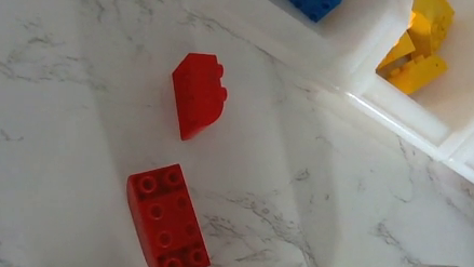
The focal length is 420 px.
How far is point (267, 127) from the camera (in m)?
0.315
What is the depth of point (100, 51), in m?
0.265
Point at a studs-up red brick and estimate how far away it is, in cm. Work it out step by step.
Pixel: (163, 213)
Opposite edges: (137, 232), (195, 214)
Size in pixels = sqrt((195 - 137)^2 + (232 - 214)^2) = 61 px
Physical size ≈ 3.5 cm
Depth = focal length * physical size / size in pixels = 420 * 3.5 / 61 = 24.1 cm
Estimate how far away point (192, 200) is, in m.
0.274
